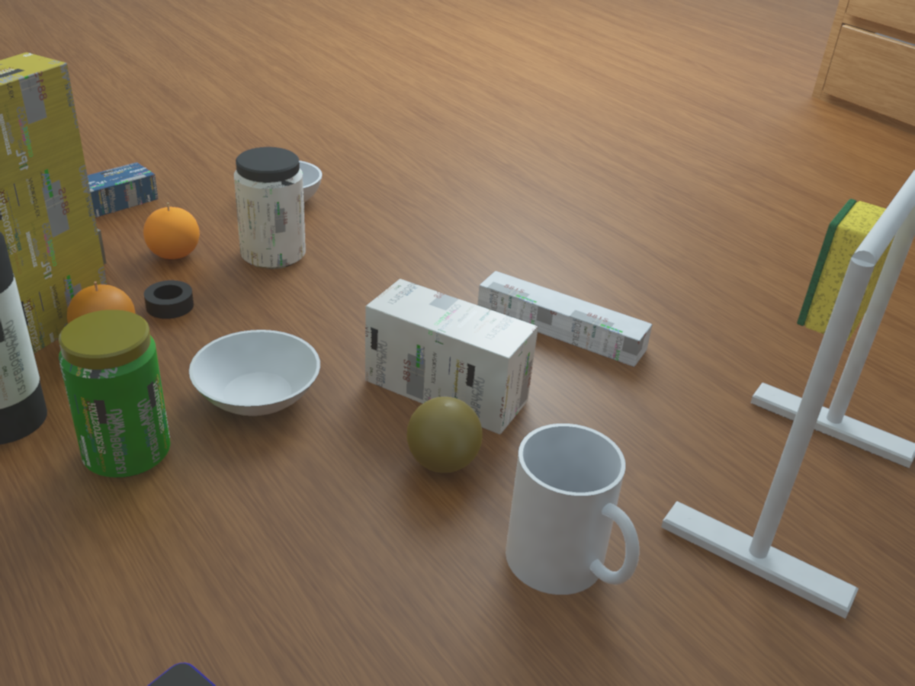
(1) Give me the depth of the box near <566, 318>. No need to be exact.
Solution: 40 in.
(2) the mug near <563, 521> further from lens than the jar near <270, 207>
Solution: No.
(3) Tell me how far into the scene the spot at pixel <231, 18> sits, measured from the camera. No need to be exact.
Solution: 78 in.
(4) The spot at pixel <698, 447> — depth? No need to be exact.
Solution: 35 in.
